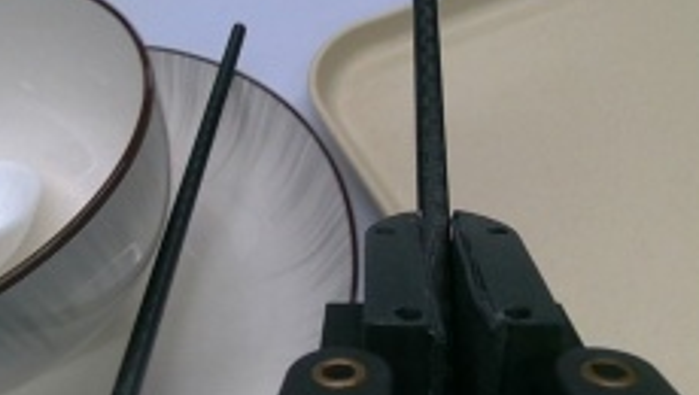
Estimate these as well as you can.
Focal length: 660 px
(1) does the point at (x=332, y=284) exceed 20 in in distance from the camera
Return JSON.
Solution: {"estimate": false}
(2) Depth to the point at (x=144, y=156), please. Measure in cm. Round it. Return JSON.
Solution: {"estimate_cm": 14}
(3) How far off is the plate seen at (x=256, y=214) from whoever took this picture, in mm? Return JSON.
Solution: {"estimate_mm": 201}
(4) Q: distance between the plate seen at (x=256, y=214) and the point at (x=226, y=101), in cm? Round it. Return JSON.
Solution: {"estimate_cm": 4}
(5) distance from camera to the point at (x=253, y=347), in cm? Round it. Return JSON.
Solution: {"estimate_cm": 18}
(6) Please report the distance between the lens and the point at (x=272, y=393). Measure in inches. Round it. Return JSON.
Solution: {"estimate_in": 7}
